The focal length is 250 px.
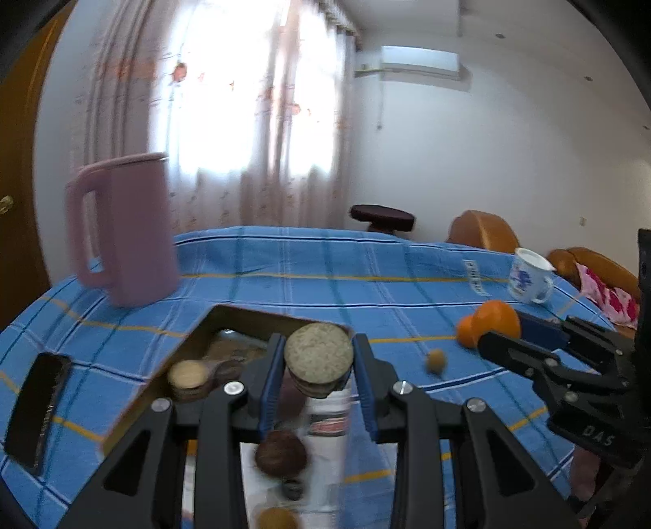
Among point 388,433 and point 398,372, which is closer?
point 388,433

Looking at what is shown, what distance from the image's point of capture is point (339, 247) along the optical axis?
0.448 metres

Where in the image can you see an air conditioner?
(421, 63)

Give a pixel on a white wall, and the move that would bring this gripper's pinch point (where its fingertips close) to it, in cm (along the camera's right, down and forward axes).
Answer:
[468,163], offset (150.1, -118.5, 183.5)

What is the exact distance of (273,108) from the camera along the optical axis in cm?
118.3

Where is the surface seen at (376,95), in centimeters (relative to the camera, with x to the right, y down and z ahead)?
(61.9, -193.3, 206.3)

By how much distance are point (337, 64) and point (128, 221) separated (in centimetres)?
241.0

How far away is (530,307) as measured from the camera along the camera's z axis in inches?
15.19

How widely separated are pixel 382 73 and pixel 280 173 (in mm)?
1821

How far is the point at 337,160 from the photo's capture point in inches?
86.02

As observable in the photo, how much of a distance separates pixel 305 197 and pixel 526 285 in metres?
1.745

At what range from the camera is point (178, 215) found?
93.0cm

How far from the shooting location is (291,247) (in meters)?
0.436

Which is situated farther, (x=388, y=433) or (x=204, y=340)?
(x=204, y=340)

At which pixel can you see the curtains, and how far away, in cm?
(252, 122), 116.3 cm

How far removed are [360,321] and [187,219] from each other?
997mm

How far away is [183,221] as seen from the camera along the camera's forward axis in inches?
38.32

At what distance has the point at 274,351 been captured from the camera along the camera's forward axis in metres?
0.103

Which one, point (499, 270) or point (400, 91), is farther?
point (400, 91)

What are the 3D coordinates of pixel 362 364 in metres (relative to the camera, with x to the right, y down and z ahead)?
(0.018, 0.034, 0.094)
